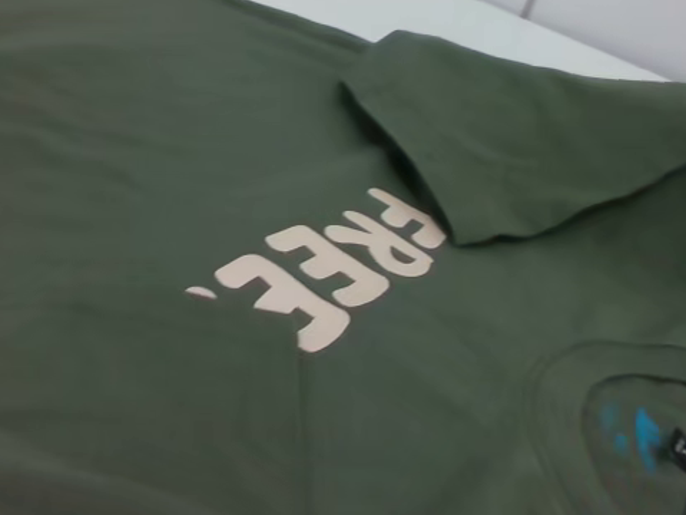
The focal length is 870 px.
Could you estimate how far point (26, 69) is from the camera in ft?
1.53

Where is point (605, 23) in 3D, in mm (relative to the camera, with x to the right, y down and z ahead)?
(258, -231, 881)

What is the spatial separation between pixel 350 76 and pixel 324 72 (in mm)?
19

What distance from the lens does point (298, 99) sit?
54.6cm

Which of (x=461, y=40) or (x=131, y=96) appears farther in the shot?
(x=461, y=40)

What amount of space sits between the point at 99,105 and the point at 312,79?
168 millimetres

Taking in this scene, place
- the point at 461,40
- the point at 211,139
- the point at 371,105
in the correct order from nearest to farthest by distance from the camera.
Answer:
the point at 211,139 < the point at 371,105 < the point at 461,40

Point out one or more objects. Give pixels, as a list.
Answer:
- blue neck label (642, 433)
- lettering (327, 266)

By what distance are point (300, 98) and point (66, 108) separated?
15.7cm

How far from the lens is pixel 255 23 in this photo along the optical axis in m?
0.64

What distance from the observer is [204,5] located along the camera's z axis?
65.0 centimetres

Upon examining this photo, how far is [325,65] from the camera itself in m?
0.61

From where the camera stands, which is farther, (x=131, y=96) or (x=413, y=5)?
(x=413, y=5)

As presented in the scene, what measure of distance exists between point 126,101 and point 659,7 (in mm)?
587

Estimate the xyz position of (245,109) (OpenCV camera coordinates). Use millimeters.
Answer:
(-57, -87, 509)

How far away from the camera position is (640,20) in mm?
866

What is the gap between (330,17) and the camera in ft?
2.35

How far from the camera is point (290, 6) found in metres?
0.71
